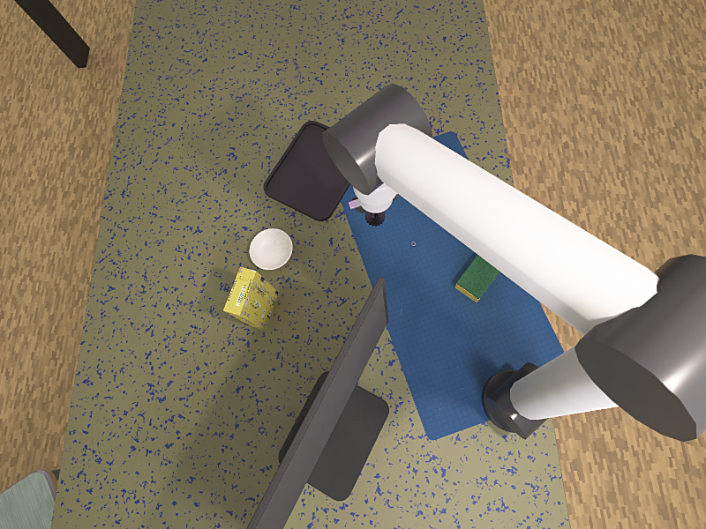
please estimate depth for the bowl at [271, 249]
(Unit: m) Answer in JSON.

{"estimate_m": 1.071}

Determine the additional camera distance of the tray at [307, 175] over the spot at [574, 247]. (Unit: m) Answer in JSON.

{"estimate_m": 0.769}

Could you estimate how far the sponge at [476, 279] is from the camera, in m? Answer in JSON.

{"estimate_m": 0.960}

